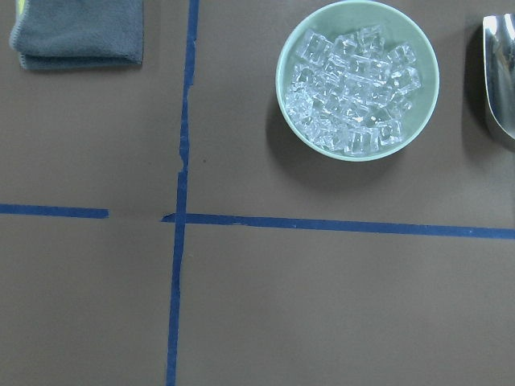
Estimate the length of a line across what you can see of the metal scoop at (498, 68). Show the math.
Real size ≈ 12.3 cm
Endpoints: (498, 15), (498, 141)
Size in the image = 141 - 15 = 126 px
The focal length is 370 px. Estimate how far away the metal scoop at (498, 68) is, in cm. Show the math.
Depth = focal length × real size / size in the image = 370 × 12.3 / 126 = 36.1 cm
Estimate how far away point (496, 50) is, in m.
0.342
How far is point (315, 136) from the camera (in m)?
0.321
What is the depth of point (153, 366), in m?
0.368
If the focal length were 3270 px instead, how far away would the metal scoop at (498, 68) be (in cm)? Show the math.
Depth = focal length × real size / size in the image = 3270 × 12.3 / 126 = 319.2 cm
